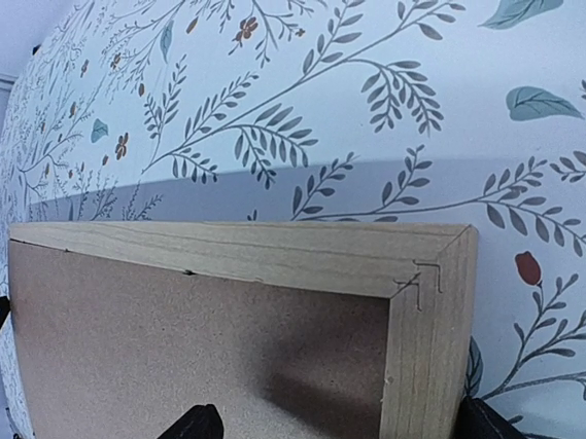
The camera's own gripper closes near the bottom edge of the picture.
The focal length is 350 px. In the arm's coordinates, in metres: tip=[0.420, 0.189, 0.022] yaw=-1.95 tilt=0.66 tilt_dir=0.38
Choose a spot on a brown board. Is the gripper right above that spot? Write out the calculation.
Brown board: pixel (125, 343)
Spot straight below the gripper: (352, 410)
Error right in the picture ≈ -0.130 m
Error up in the picture ≈ 0.004 m
Picture right, in the arm's axes = (cos(yaw), sin(yaw)) = (cos(-1.95), sin(-1.95)) = (-0.370, -0.929)
Picture up, in the arm's axes = (-sin(yaw), cos(yaw)) = (0.929, -0.370)
Move = error right × picture right + error up × picture up = -0.130 × (-0.370, -0.929) + 0.004 × (0.929, -0.370) = (0.052, 0.119) m
New position = tip + move = (0.420, 0.189) + (0.052, 0.119) = (0.472, 0.308) m
Length of the move = √(0.052² + 0.119²) = 0.130 m
Lined up (within 0.02 m)? 0.130 ≥ 0.02, so no
